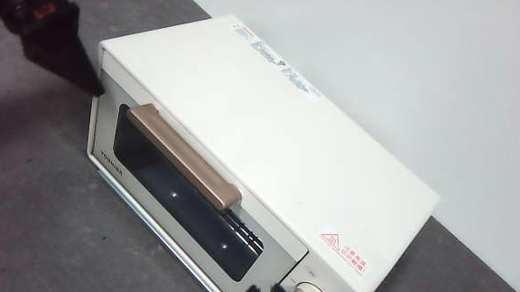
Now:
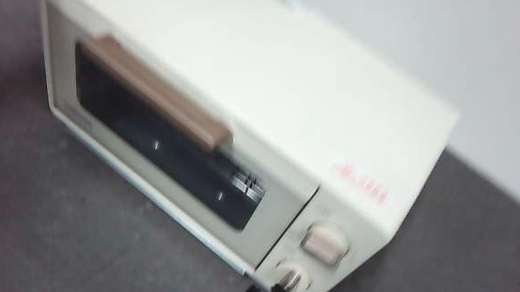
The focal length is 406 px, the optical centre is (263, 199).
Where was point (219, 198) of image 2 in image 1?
[223, 249]
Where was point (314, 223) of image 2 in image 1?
[302, 282]
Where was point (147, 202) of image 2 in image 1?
[159, 245]
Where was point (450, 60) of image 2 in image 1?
[443, 145]
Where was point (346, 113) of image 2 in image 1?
[338, 189]
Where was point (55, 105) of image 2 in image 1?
[92, 153]
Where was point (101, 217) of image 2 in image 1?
[117, 255]
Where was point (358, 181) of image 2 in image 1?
[342, 250]
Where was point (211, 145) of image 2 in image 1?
[223, 204]
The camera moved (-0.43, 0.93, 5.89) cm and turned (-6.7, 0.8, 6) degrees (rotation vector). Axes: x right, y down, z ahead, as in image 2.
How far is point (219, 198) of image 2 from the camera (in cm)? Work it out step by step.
Match in image 1: (223, 249)
Lens distortion: small
Without the rotation = (223, 249) rotated by (6.7, -0.8, -6) degrees = (221, 206)
Disparity in y = 206 - 198 = 8 px, too small to triangulate
Depth ≈ 38.9 cm
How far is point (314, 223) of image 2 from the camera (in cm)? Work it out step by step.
Match in image 1: (302, 282)
Lens distortion: small
Without the rotation = (302, 282) rotated by (6.7, -0.8, -6) degrees = (302, 229)
Disparity in x = 302 - 314 = -12 px
Pixels from centre = 302 - 263 = 39 px
Depth = (focal length · move right - pixels from centre · move ahead) / disparity = (406 · (-0.43) - 39 · 5.89) / (-12) = (-174.58 - 229.71) / (-12) = -404.29 / (-12) = 33.7 cm
